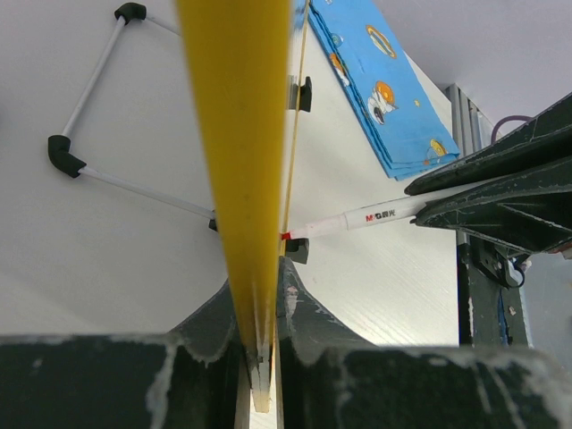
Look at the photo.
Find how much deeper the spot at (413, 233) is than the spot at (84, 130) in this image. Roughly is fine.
Close to 19 cm.
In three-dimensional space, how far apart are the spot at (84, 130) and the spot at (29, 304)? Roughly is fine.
Just about 11 cm.
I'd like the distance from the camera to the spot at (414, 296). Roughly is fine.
It's roughly 37 cm from the lens.
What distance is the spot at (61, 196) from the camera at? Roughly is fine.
The spot at (61, 196) sits about 20 cm away.
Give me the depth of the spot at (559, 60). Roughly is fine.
I'd estimate 66 cm.
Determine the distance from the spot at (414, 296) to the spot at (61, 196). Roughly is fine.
Somewhere around 31 cm.
